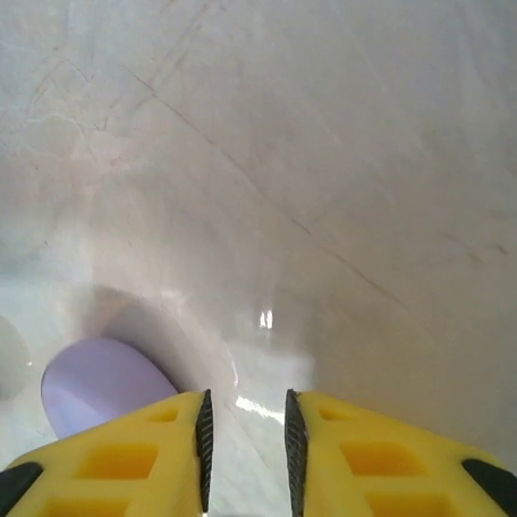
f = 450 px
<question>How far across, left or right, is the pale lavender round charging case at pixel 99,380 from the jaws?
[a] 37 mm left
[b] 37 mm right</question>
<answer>[a]</answer>
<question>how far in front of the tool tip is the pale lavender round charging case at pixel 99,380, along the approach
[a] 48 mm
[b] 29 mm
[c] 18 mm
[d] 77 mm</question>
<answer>[c]</answer>
